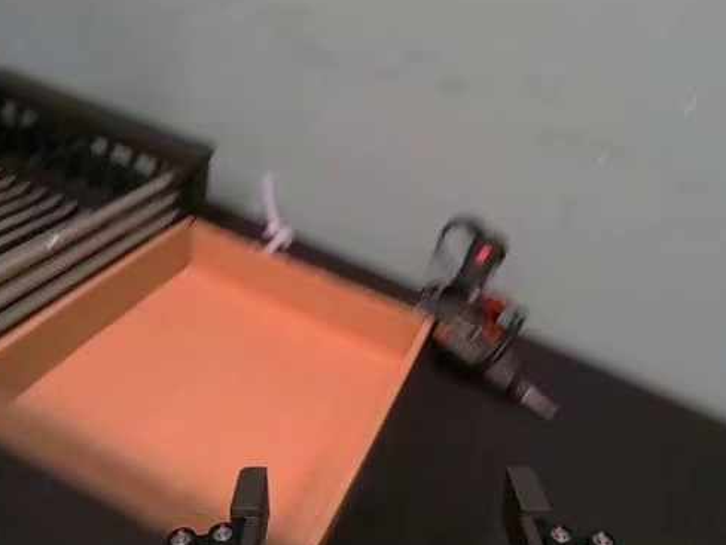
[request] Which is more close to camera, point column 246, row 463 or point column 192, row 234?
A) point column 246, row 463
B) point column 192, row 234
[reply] A
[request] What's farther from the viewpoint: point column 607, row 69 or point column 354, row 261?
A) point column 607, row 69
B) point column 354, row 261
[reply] B
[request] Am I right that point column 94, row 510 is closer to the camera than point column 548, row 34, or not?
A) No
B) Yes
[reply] B
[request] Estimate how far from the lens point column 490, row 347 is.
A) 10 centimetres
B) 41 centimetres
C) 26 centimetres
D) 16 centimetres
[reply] B
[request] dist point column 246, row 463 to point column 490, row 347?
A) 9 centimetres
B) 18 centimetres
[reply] B
